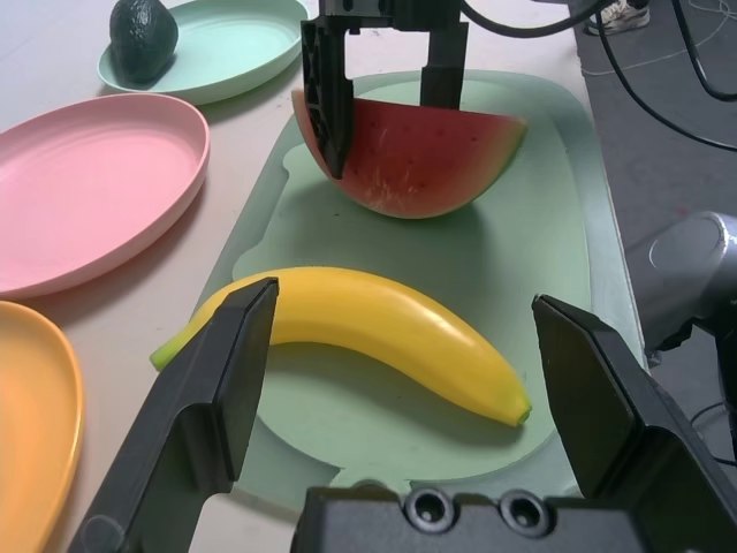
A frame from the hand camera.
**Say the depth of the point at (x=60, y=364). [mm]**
237 mm

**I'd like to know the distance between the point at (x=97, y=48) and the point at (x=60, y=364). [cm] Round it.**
45 cm

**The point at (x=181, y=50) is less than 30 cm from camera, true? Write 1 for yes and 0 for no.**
0

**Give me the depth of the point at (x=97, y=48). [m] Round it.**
0.52 m

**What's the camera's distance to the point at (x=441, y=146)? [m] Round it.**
0.24 m

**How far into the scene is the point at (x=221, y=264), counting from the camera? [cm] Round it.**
28 cm

